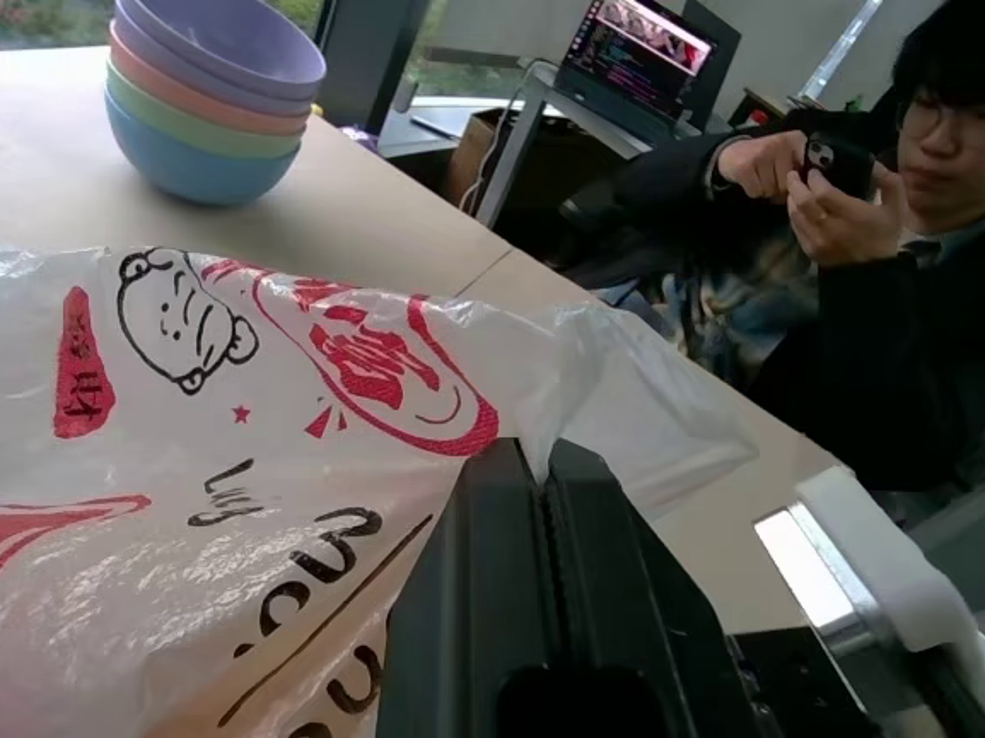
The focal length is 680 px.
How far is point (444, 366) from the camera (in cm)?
12.8
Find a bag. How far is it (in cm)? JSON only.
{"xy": [188, 465], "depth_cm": 13.5}
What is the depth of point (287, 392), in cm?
13.5
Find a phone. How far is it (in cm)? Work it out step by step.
Pixel: (844, 163)
Edges: (806, 154), (871, 175)
Size in the image = √((871 − 806)² + (175 − 154)²) = 68 px
Physical size ≈ 5.8 cm
Distance from the camera = focal length × physical size ÷ size in the image = 680 × 5.8 ÷ 68 = 58.0 cm
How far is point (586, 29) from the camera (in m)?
1.323
